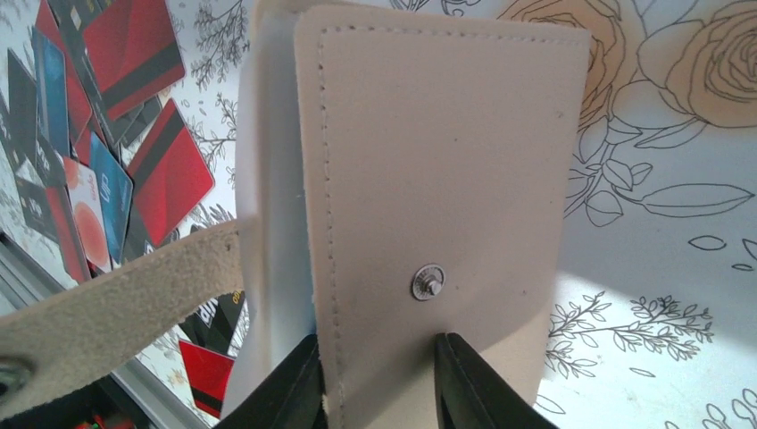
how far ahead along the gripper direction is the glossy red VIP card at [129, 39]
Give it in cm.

15.4 cm.

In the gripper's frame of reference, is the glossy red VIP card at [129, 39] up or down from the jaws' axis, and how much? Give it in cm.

Up: 7.1 cm.

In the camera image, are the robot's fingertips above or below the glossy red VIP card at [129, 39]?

Below.

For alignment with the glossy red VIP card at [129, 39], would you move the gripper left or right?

Left.

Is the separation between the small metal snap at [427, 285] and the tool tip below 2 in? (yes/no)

Yes.

